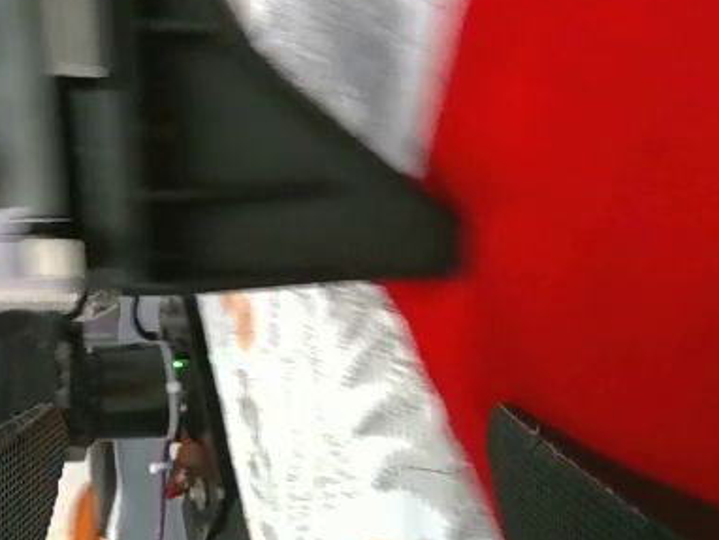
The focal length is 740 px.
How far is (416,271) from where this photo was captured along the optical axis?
0.593ft

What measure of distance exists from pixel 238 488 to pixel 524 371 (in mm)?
266

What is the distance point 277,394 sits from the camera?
333 mm

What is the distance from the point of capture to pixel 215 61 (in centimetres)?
17.3

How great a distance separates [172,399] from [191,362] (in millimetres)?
27

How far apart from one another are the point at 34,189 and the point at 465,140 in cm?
9.8

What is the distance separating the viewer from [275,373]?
0.336 metres

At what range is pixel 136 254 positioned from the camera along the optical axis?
16.8 centimetres

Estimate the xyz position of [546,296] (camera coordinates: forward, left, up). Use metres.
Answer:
(0.157, -0.038, -0.006)

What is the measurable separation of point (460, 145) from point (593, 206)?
43mm

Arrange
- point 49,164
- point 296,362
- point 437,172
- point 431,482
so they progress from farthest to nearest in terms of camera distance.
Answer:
point 296,362 > point 431,482 > point 437,172 > point 49,164

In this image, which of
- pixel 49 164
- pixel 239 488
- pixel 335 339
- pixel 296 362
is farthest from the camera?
pixel 239 488

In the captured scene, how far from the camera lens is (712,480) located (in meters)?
0.123

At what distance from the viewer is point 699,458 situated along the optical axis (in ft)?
0.413

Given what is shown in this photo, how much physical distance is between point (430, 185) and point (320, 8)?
14.2 cm

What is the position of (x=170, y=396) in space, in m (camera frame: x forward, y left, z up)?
(0.445, 0.117, -0.078)

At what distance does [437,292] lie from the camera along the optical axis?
0.192 metres

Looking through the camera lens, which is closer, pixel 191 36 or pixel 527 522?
pixel 527 522

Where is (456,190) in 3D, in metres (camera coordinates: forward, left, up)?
(0.182, -0.023, 0.019)

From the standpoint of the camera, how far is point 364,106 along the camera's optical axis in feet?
0.868

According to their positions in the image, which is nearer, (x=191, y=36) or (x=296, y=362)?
(x=191, y=36)

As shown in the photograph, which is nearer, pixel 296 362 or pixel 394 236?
pixel 394 236
